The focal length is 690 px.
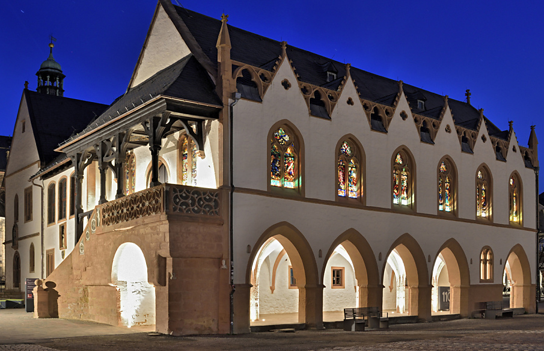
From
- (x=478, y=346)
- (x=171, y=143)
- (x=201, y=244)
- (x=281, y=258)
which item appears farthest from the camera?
(x=281, y=258)

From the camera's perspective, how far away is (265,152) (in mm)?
22867

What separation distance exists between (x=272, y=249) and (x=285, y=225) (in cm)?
569

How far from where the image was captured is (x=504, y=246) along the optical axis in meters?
33.4

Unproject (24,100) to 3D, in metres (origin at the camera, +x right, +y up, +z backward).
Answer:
(-14.73, 4.50, -40.98)

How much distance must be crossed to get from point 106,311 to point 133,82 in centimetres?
960

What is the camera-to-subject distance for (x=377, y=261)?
26372 mm

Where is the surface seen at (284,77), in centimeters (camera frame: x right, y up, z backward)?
(43, 337, -2383)

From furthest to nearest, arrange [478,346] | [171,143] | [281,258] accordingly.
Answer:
[281,258] → [171,143] → [478,346]

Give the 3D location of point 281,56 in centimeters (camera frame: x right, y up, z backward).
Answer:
(33, 412, -2383)

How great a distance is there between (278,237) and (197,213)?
14.9ft

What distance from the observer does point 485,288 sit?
31.7 metres

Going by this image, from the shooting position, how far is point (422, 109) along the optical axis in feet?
109

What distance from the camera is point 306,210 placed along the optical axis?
944 inches

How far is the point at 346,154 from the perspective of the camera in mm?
26179

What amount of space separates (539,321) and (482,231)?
232 inches

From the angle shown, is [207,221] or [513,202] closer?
[207,221]

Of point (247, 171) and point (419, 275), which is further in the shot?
point (419, 275)

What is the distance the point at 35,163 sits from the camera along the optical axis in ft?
126

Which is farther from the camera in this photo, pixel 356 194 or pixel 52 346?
pixel 356 194

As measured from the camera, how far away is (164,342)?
1783 cm

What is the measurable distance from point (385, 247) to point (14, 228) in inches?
960

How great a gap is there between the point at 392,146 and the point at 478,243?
727cm
